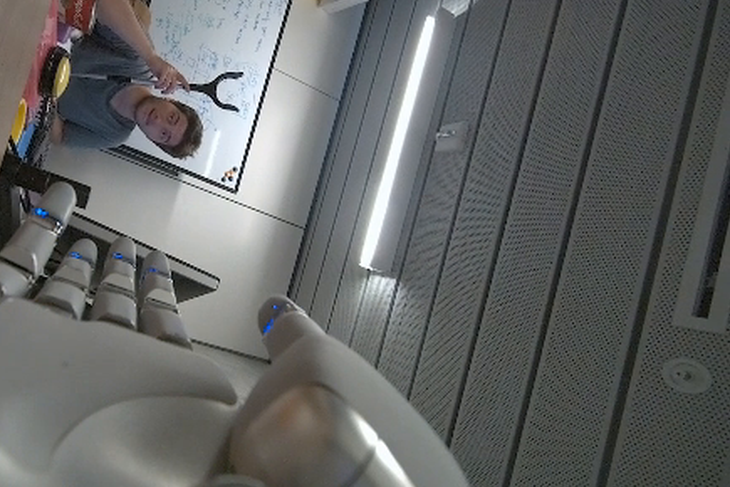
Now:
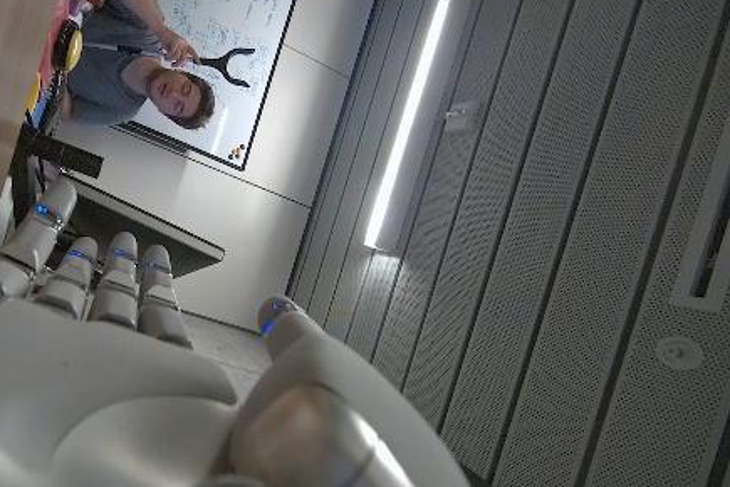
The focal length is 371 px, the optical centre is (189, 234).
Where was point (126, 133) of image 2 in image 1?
[118, 157]
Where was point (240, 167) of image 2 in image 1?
[233, 189]
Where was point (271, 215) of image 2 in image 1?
[265, 237]
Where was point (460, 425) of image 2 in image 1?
[466, 453]
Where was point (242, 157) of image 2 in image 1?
[235, 178]
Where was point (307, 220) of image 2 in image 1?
[301, 242]
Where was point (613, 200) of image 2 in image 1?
[607, 219]
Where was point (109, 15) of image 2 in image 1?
[99, 46]
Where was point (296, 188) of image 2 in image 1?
[289, 209]
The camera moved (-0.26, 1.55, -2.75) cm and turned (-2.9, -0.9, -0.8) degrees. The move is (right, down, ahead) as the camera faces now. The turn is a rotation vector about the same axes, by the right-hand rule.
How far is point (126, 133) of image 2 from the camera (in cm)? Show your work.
Match in image 1: (118, 157)
Lens distortion: small, but non-square pixels can throw off triangulation
Depth: about 227.7 cm
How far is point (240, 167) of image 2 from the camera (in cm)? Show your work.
Match in image 1: (233, 189)
Lens distortion: small
Without the rotation = (233, 189) rotated by (2.9, 0.9, 0.8) degrees = (240, 170)
Disparity in y = 170 - 167 = 3 px, too small to triangulate
Depth: about 218.2 cm
